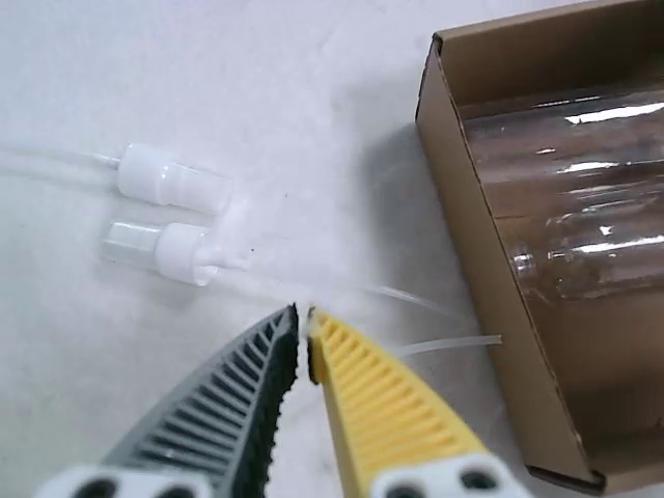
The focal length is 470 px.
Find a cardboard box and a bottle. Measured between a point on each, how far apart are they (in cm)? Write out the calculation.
Cardboard box: at (582, 376), depth ≈ 19.9 cm
Bottle: at (603, 249), depth ≈ 20.9 cm
Difference in the image plane ≈ 5.6 cm
Depth difference = 20.9 - 19.9 = 1.0 cm
Total distance = sqrt(difference in the image plane^2 + depth difference^2) = sqrt(5.6^2 + 1.0^2) = 5.7 cm
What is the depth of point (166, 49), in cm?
28.8
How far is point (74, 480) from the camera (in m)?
0.074
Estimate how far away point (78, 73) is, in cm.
28.5
